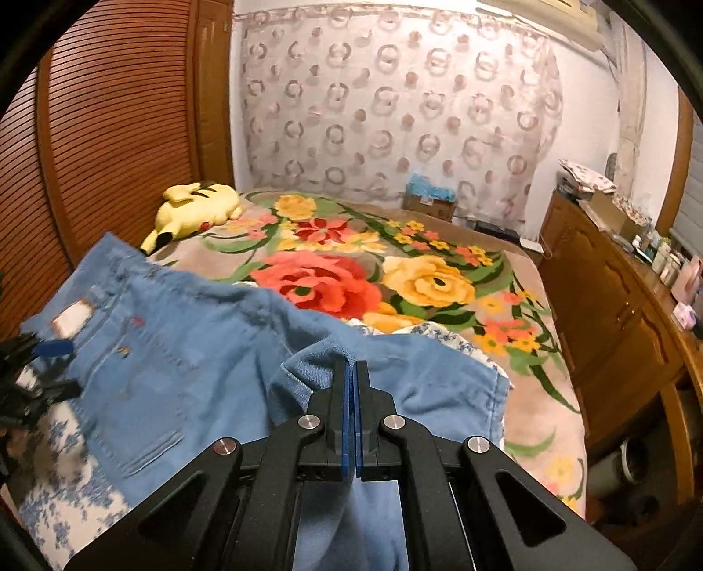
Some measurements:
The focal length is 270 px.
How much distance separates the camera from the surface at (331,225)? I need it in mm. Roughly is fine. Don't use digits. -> One thousand ninety-three millimetres
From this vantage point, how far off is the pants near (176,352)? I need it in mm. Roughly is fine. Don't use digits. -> Two hundred seventy-two millimetres
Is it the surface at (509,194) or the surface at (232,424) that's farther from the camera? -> The surface at (509,194)
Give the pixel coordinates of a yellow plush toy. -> (198,209)
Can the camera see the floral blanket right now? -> Yes
